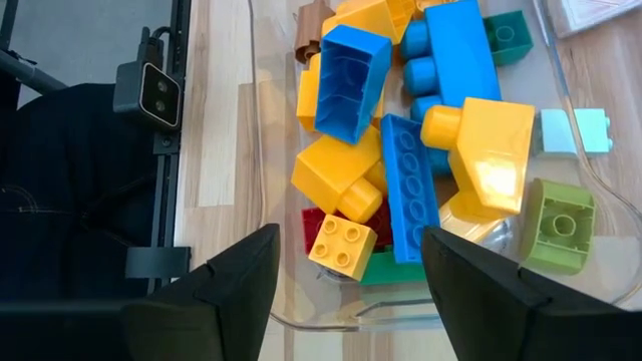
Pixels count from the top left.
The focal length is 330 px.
For the fingers to line up with the green brick located at <560, 206>, the hand should shift 147 millimeters right.
The remaining forward travel before the fingers are even with the green brick located at <560, 206> is 98 millimeters.
The separation between the fingertips and the yellow brick located at <346, 240> measures 94 millimeters.
